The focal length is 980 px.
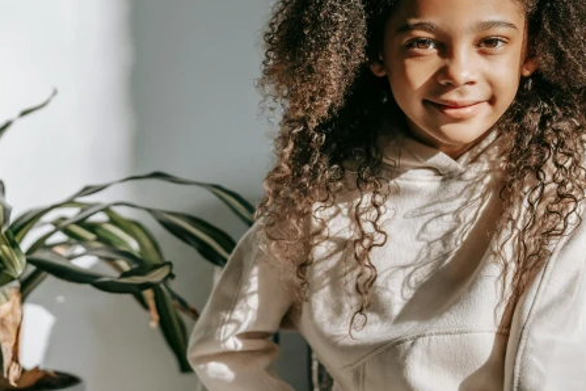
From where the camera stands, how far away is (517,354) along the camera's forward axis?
94 centimetres

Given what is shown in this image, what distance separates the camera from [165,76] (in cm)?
156

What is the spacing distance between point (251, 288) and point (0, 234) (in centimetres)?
37

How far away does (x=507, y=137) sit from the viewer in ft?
3.41

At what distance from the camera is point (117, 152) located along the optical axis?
1.57 meters

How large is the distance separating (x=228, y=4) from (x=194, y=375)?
23.7 inches

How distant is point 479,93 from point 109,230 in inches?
24.8

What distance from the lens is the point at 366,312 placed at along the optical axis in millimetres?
1027

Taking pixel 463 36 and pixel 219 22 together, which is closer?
pixel 463 36

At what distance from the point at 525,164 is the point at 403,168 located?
126 millimetres

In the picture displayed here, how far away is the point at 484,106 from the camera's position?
0.99 m

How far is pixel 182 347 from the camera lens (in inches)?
55.0

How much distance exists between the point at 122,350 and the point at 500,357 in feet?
2.58

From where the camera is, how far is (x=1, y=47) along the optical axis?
154cm

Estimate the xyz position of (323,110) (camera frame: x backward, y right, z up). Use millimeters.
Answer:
(-1018, 31, 88)

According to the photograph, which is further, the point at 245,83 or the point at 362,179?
the point at 245,83

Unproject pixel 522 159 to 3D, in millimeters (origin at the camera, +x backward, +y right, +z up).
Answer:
(-1022, 237, 37)

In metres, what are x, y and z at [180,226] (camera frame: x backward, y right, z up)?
(-1.40, -0.16, -0.04)

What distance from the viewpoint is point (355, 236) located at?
3.39 ft

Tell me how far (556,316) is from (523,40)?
29 cm
